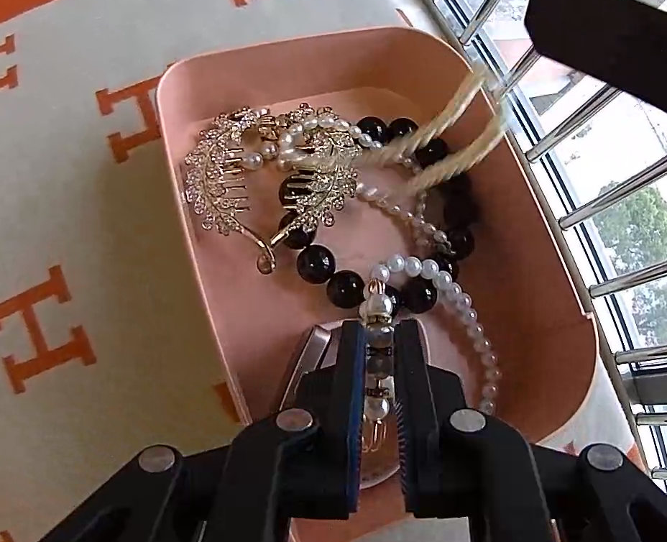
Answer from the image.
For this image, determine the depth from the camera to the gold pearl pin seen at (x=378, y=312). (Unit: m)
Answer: 0.153 meters
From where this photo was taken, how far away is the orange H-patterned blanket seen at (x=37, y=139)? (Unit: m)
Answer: 0.173 meters
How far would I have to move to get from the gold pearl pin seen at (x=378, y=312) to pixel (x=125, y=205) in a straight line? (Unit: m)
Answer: 0.117 meters
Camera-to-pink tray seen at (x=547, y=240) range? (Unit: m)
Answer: 0.159 meters
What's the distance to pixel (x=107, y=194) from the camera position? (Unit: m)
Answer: 0.176 meters
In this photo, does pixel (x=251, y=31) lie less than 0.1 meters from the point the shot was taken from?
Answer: no
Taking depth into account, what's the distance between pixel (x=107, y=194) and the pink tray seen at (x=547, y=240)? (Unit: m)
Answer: 0.186 meters
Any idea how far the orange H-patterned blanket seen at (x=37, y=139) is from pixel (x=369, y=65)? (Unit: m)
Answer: 0.166 meters
